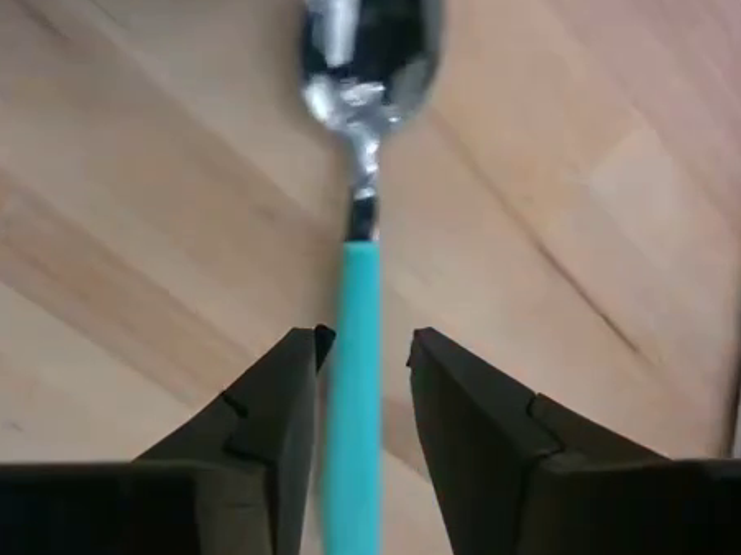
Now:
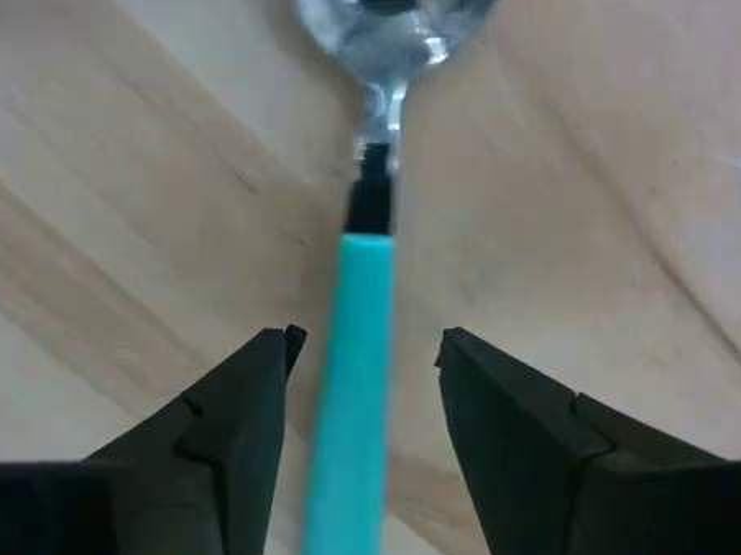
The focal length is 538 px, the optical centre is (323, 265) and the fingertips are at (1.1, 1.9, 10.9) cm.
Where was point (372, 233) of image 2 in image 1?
[364, 240]
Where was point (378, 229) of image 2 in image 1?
[366, 236]
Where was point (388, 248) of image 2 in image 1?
[376, 251]
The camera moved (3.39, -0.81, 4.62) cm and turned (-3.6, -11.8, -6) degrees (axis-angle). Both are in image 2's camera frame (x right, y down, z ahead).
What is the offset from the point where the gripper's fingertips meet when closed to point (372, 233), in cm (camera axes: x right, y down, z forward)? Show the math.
Match in image 1: (364, 240)
Lens distortion: small
Without the rotation = (364, 240) rotated by (3.6, 11.8, 6) degrees = (484, 215)
Shift in x = 484 - 372 = 112 px
Pixels from centre = 484 - 323 = 161 px
Depth = (focal length * move right - pixels from centre * move ahead) / shift = (538 * 3.39 - 161 * 4.62) / 112 = (1823.82 - 743.82) / 112 = 1080 / 112 = 9.6 cm
Right of the camera = (x - centre x) * depth / focal length = (372 - 323) * 9.6 / 538 = 0.9 cm
Down from the camera = (y - centre y) * depth / focal length = (233 - 265) * 9.6 / 538 = -0.6 cm
Offset = (right, down, depth) - fingertips = (0.9, -0.6, 9.6) - (1.1, 1.9, 10.9) = (-0.2, -2.5, -1.3) cm
Would closing now pinch that exact spot? no
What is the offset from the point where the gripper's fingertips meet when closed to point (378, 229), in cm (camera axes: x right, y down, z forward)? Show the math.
Match in image 1: (366, 236)
Lens distortion: small
Without the rotation = (366, 236) rotated by (3.6, 11.8, 6) degrees = (486, 211)
Shift in x = 486 - 378 = 108 px
Pixels from centre = 486 - 323 = 163 px
Depth = (focal length * move right - pixels from centre * move ahead) / shift = (538 * 3.39 - 163 * 4.62) / 108 = (1823.82 - 753.06) / 108 = 1070.76 / 108 = 9.9 cm
Right of the camera = (x - centre x) * depth / focal length = (378 - 323) * 9.9 / 538 = 1.0 cm
Down from the camera = (y - centre y) * depth / focal length = (229 - 265) * 9.9 / 538 = -0.7 cm
Offset = (right, down, depth) - fingertips = (1.0, -0.7, 9.9) - (1.1, 1.9, 10.9) = (-0.1, -2.6, -1.0) cm
Would closing now pinch that exact spot? no
